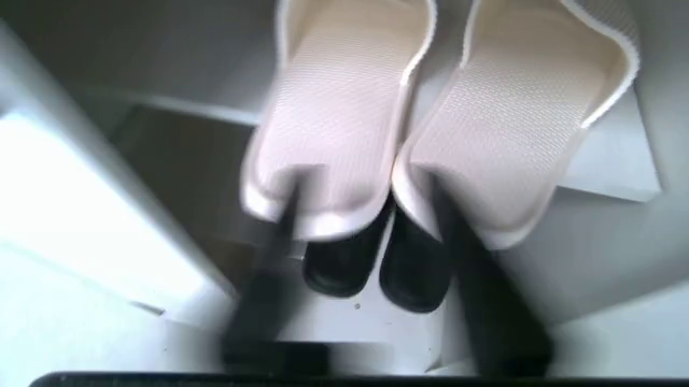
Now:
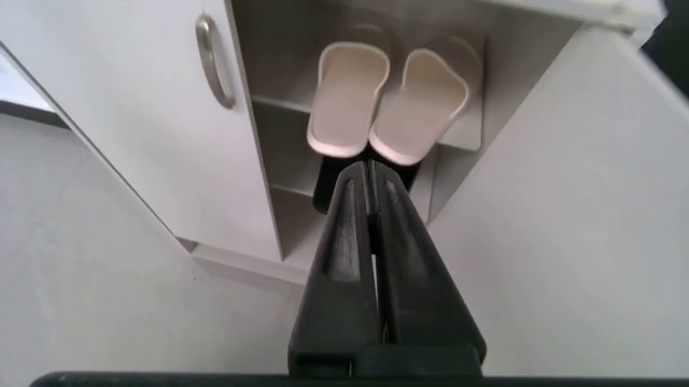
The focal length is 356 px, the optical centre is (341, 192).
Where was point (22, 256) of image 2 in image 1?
out of view
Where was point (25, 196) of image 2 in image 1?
out of view
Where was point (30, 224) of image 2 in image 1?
out of view
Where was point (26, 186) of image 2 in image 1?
out of view
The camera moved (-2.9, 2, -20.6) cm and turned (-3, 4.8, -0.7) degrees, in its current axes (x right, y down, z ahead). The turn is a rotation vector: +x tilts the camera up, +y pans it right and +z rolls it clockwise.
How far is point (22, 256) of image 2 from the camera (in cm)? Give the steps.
In image 1: out of view, so can't triangulate
Estimated depth ≈ 87.8 cm
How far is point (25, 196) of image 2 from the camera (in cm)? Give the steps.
In image 1: out of view, so can't triangulate
Estimated depth ≈ 95.5 cm
